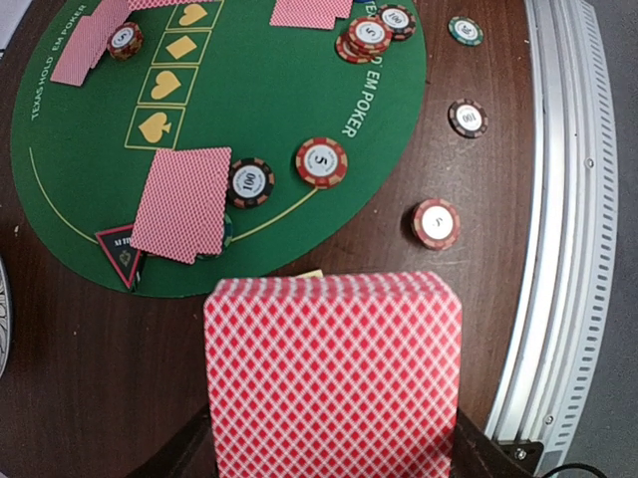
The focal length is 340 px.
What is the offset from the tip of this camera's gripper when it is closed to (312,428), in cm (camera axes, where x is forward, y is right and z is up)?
(-1.9, -0.5, 0.9)

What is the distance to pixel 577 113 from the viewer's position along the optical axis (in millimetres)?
282

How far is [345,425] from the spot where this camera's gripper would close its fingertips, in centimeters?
2.2

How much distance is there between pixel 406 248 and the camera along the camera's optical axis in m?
0.273

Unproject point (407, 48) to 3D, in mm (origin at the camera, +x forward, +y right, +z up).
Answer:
(278, 76, 194)

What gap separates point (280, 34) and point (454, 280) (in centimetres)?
27.9

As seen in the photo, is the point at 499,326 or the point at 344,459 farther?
the point at 499,326

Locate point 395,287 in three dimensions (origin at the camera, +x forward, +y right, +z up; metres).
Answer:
(0.081, 0.017, -0.009)

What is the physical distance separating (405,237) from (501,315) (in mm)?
117

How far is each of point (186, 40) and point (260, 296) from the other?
321mm

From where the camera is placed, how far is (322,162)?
0.855ft

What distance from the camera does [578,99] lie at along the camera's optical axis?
28.3cm

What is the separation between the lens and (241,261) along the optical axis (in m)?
0.266

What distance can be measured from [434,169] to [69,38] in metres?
0.450

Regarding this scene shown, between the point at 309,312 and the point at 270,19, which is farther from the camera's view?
the point at 270,19

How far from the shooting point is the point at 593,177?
27.8 cm

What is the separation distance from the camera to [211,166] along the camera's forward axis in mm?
258

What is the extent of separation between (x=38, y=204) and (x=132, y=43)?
193 millimetres

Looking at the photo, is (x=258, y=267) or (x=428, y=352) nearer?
(x=428, y=352)

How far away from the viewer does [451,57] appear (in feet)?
0.924

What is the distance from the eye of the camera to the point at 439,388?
74mm

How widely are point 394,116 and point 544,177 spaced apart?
16.2 centimetres

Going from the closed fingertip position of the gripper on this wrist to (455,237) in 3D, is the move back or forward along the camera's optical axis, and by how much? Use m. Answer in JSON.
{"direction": "forward", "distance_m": 0.165}

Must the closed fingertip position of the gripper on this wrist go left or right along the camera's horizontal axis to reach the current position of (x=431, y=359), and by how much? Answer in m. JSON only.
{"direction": "right", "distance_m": 0.024}

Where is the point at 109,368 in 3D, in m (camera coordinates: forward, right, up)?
(0.259, -0.209, -0.114)
